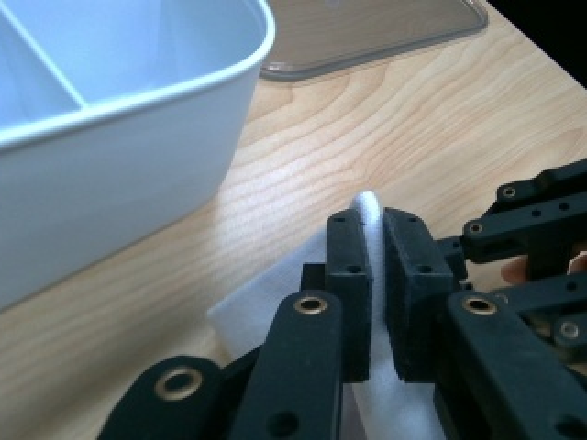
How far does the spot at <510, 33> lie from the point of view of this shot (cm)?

roughly 38.8 cm

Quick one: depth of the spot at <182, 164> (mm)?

roughly 129 mm

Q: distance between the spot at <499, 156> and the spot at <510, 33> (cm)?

roughly 20.7 cm

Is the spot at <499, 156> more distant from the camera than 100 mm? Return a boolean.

true

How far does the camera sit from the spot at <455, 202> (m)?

roughly 0.228 m

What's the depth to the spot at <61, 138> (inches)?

roughly 3.4 in

